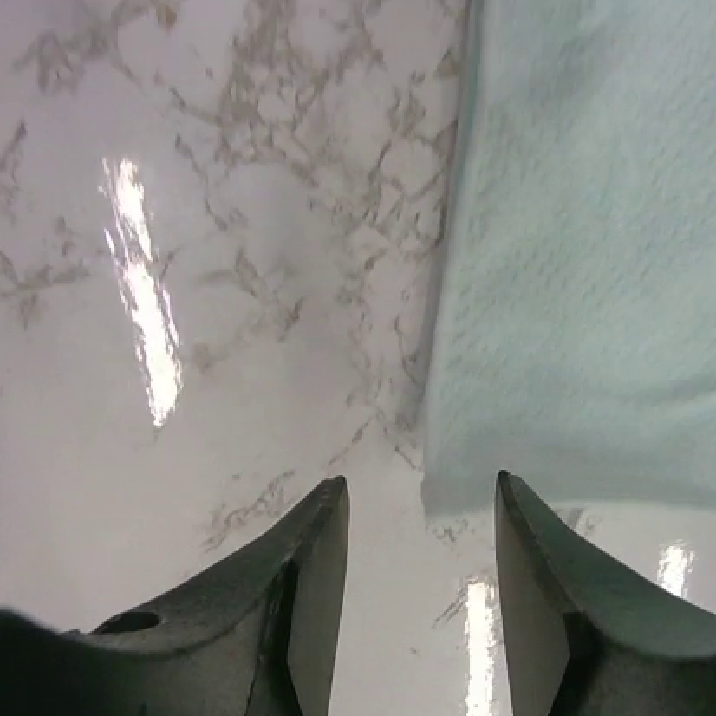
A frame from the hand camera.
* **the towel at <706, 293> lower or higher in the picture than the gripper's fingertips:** Higher.
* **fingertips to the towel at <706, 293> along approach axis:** 9.7 centimeters.
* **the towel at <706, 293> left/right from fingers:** Right 9.7 centimeters.
